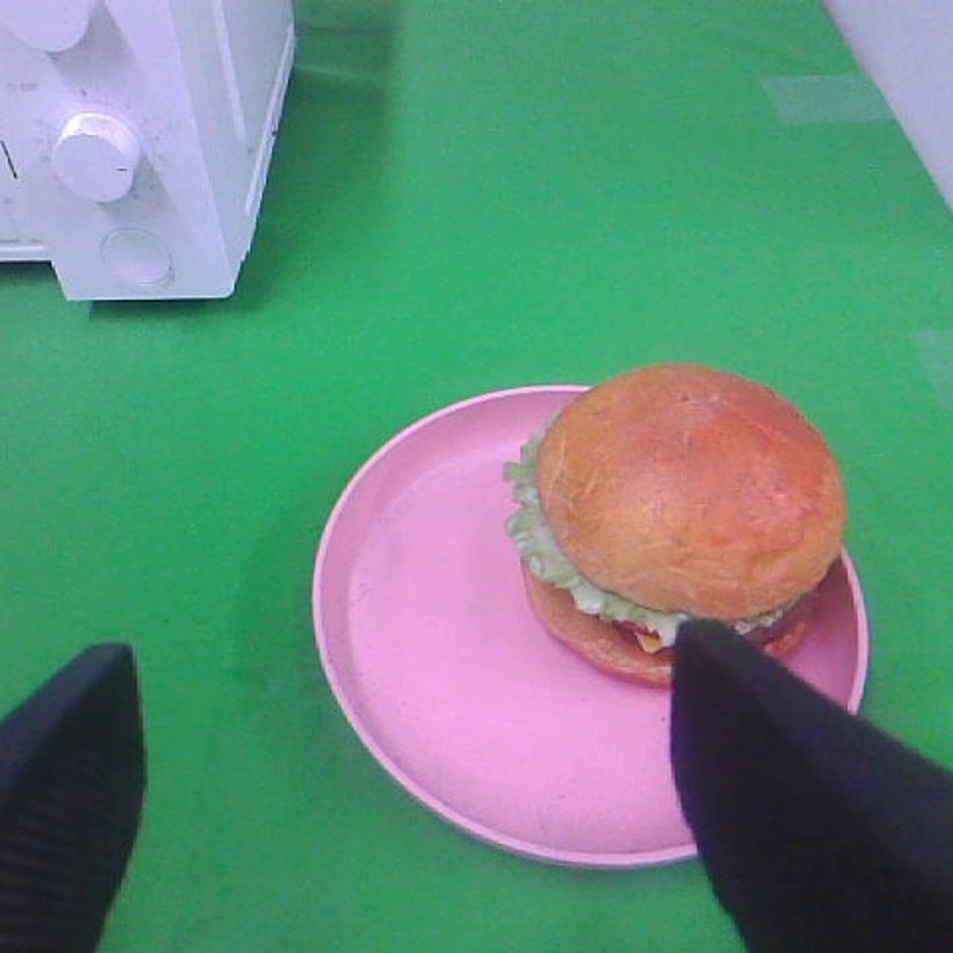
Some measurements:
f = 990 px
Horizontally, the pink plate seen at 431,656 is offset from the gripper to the right.
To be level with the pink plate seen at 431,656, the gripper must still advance 0.241 m.
